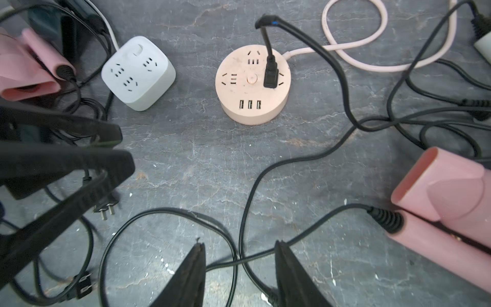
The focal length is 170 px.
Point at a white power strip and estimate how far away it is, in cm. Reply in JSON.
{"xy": [137, 73], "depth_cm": 27.0}
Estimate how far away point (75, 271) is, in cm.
24.4
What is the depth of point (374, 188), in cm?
22.2
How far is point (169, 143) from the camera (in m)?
0.27
